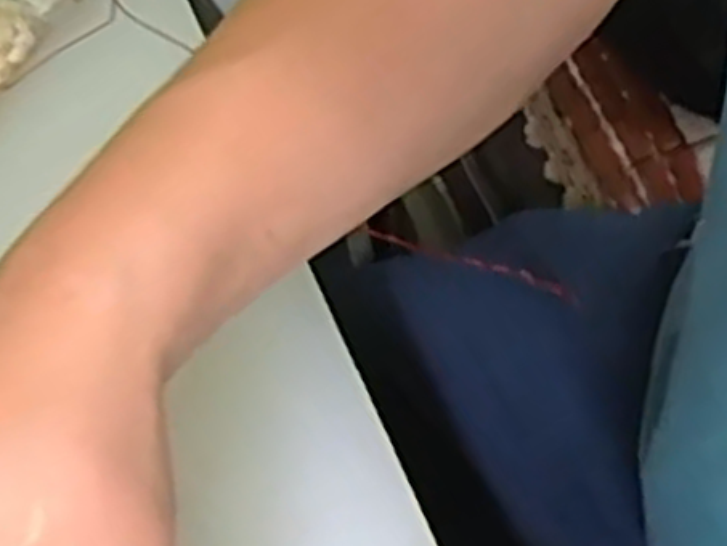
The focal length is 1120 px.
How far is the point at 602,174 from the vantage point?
646 mm

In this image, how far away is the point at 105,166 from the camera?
0.249 meters

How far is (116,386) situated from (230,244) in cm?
4.3

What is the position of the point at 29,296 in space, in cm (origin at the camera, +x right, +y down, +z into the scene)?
(-6.7, 0.5, 22.7)

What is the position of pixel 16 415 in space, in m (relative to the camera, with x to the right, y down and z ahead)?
(-0.065, 0.027, 0.212)

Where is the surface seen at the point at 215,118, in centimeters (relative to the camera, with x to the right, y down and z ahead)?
(-3.3, -3.5, 25.3)

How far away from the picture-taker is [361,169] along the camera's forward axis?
0.281m

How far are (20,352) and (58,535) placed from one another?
0.119ft

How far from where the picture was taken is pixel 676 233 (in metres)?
0.536

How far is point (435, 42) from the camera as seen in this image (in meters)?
0.289

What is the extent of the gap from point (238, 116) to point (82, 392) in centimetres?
7.4

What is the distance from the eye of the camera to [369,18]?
0.274 metres

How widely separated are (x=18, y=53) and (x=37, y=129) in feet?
0.096

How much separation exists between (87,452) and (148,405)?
17 mm

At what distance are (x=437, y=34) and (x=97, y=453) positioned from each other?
0.456ft

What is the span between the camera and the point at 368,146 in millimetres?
280

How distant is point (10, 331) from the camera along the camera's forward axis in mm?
223

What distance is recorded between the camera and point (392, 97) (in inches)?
11.12
